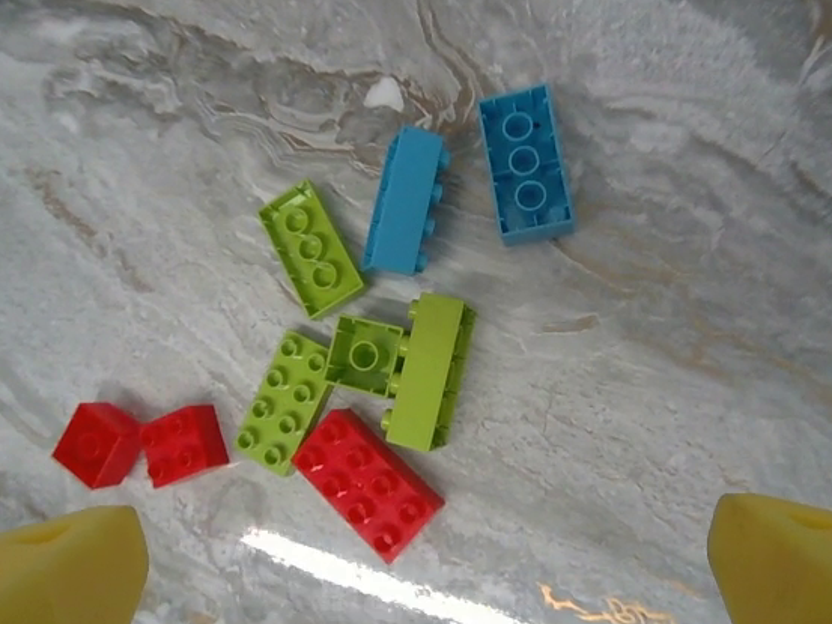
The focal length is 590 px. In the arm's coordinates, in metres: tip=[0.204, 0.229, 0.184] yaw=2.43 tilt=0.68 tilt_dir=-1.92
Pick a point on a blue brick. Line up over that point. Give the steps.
Blue brick: pixel (530, 182)
Where the gripper would land: (537, 458)
Offset right in the picture ~ 0.006 m
Offset up in the picture ~ 0.116 m
Picture right, in the arm's axes = (cos(yaw), sin(yaw)) = (cos(2.43), sin(2.43)) = (-0.757, 0.653)
Picture up, in the arm's axes = (-sin(yaw), cos(yaw)) = (-0.653, -0.757)
Move = offset right * picture right + offset up * picture up = 0.006 * (-0.757, 0.653) + 0.116 * (-0.653, -0.757) = (-0.080, -0.084) m
Goal = tip + move = (0.204, 0.229) + (-0.080, -0.084) = (0.124, 0.145) m
Distance to move = sqrt((-0.080)**2 + (-0.084)**2) = 0.116 m
Lined up before moving (within 0.02 m)? 0.116 >= 0.02, so no
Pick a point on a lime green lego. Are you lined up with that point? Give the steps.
Lime green lego: pixel (322, 272)
Where the gripper would land: (537, 458)
Offset right in the picture ~ -0.096 m
Offset up in the picture ~ 0.089 m
Picture right, in the arm's axes = (cos(yaw), sin(yaw)) = (cos(2.43), sin(2.43)) = (-0.757, 0.653)
Picture up, in the arm's axes = (-sin(yaw), cos(yaw)) = (-0.653, -0.757)
Move = offset right * picture right + offset up * picture up = -0.096 * (-0.757, 0.653) + 0.089 * (-0.653, -0.757) = (0.015, -0.130) m
Goal = tip + move = (0.204, 0.229) + (0.015, -0.130) = (0.219, 0.099) m
Distance to move = sqrt(0.015**2 + (-0.130)**2) = 0.131 m
Lined up (within 0.02 m)? 0.131 >= 0.02, so no
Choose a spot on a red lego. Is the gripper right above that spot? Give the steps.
Red lego: pixel (379, 495)
Where the gripper would land: (537, 458)
Offset right in the picture ~ -0.065 m
Offset up in the picture ~ -0.014 m
Picture right, in the arm's axes = (cos(yaw), sin(yaw)) = (cos(2.43), sin(2.43)) = (-0.757, 0.653)
Picture up, in the arm's axes = (-sin(yaw), cos(yaw)) = (-0.653, -0.757)
Move = offset right * picture right + offset up * picture up = -0.065 * (-0.757, 0.653) + (-0.014) * (-0.653, -0.757) = (0.058, -0.032) m
Goal = tip + move = (0.204, 0.229) + (0.058, -0.032) = (0.262, 0.197) m
Distance to move = sqrt(0.058**2 + (-0.032)**2) = 0.066 m
Lined up (within 0.02 m)? 0.066 >= 0.02, so no
